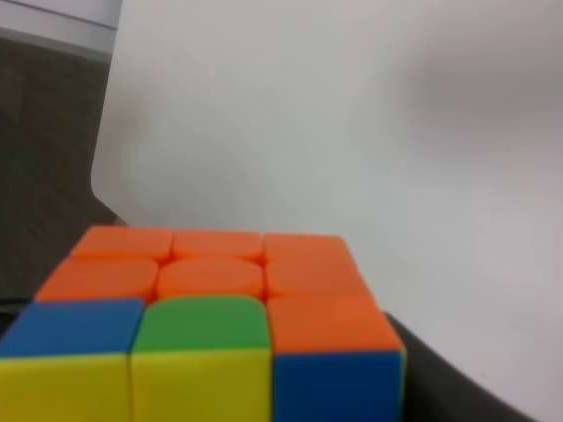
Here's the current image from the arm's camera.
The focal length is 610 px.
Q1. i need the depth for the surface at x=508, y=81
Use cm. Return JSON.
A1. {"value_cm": 34.3}

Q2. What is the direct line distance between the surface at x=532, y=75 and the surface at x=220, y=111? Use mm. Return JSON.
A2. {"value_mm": 297}

